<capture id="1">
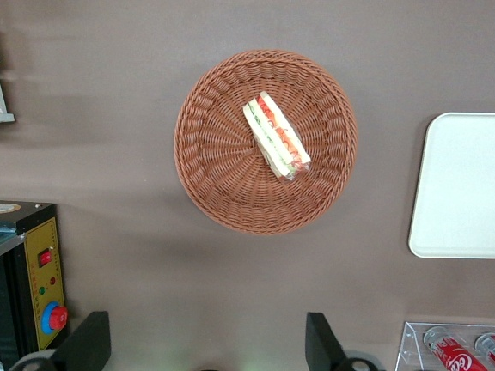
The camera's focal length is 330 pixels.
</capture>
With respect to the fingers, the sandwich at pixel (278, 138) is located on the right.
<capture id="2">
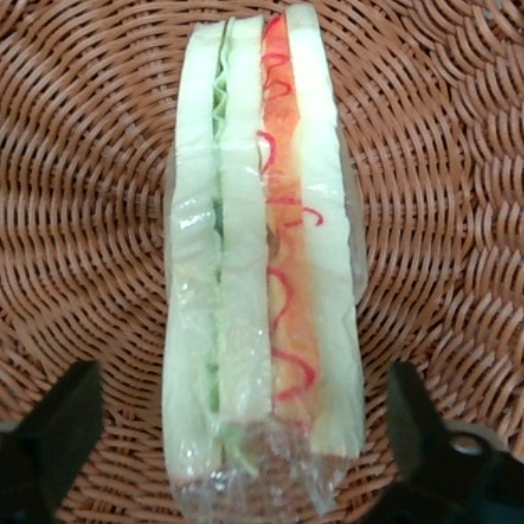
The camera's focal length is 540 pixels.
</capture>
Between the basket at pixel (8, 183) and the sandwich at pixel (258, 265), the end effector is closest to the sandwich.
